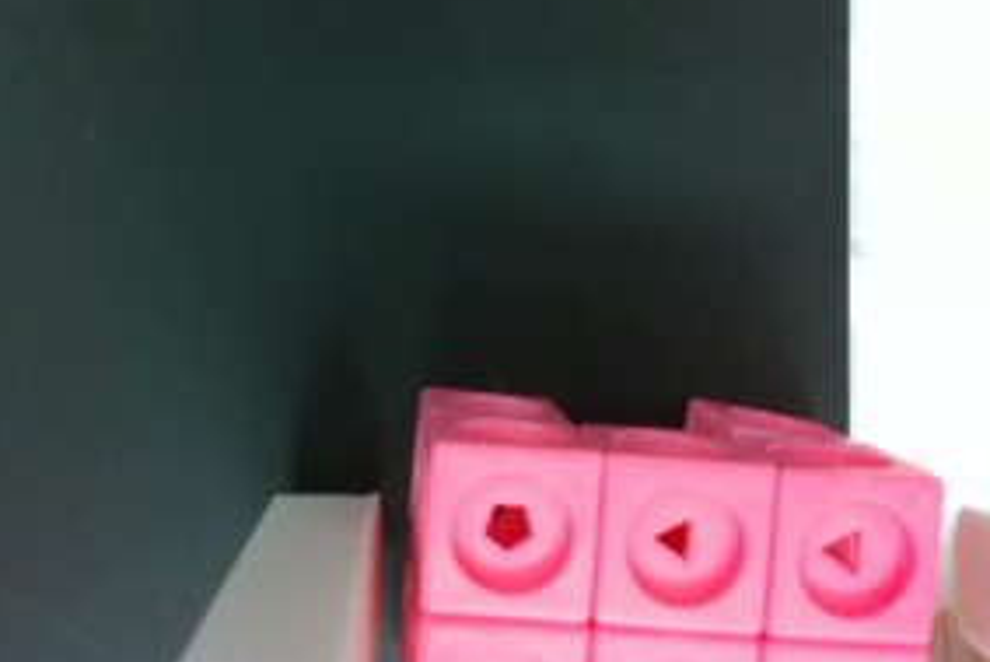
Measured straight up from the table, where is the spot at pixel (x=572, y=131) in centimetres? 0.0 centimetres.
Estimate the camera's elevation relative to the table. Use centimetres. 15.7 centimetres.
